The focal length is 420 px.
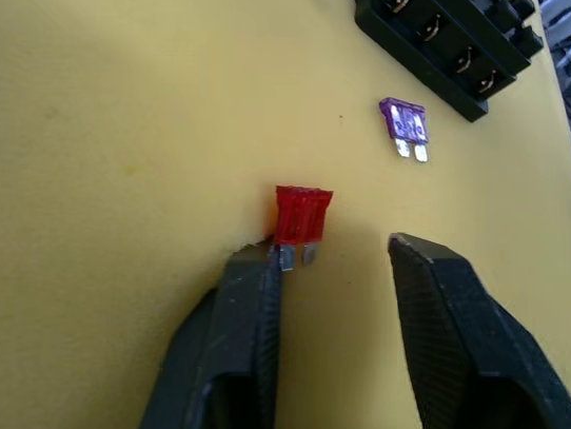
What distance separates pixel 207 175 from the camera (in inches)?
3.46

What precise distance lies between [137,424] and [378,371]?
0.052 m

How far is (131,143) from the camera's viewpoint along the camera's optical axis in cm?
8.1

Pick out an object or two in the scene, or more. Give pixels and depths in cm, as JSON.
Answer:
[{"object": "red fuse", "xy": [303, 213], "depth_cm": 9.3}]

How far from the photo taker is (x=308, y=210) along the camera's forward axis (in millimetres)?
93

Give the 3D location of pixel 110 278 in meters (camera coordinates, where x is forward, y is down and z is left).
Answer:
(0.070, 0.011, 0.030)

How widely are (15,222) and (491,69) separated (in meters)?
0.158

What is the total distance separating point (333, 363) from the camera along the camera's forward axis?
87mm

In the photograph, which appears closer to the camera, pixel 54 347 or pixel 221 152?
pixel 54 347

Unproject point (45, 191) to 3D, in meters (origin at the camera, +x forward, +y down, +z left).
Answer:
(0.070, -0.004, 0.040)

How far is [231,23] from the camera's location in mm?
107

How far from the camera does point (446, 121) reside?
0.154 meters

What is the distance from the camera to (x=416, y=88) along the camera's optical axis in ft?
0.491

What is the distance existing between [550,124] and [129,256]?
0.240 meters

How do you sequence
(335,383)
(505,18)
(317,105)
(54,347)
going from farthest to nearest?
(505,18)
(317,105)
(335,383)
(54,347)

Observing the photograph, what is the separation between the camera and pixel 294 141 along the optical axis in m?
0.105

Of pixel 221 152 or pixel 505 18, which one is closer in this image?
pixel 221 152

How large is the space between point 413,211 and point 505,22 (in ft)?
0.264
